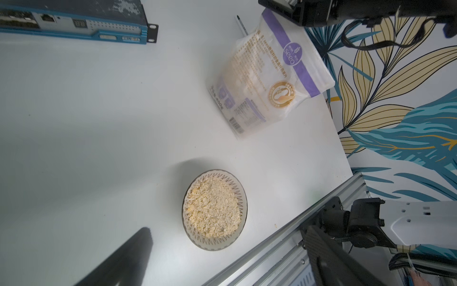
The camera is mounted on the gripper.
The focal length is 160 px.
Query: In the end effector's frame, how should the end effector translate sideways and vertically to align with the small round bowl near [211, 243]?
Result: Left: 0.025 m and down: 0.155 m.
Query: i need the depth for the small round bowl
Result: 0.248 m.
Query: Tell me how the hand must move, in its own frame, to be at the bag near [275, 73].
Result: Right: 0.075 m, up: 0.065 m and forward: 0.210 m.
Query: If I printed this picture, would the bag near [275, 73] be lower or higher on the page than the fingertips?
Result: Higher.
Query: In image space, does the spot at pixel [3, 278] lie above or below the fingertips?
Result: Below.
